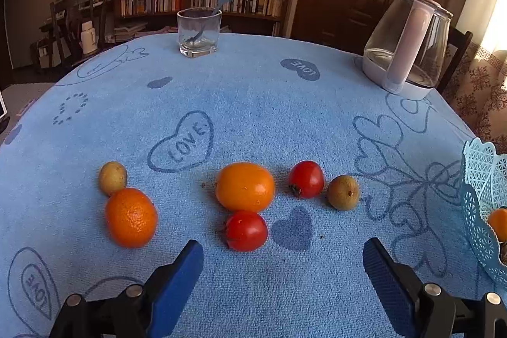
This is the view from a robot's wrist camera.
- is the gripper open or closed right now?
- The gripper is open.
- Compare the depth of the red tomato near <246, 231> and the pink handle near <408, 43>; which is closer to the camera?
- The red tomato
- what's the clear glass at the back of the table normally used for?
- drinking from
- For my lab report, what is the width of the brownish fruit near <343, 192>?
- 26 mm
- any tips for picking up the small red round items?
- grip gently, they can squash
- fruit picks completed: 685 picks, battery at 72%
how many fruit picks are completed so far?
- 685 picks
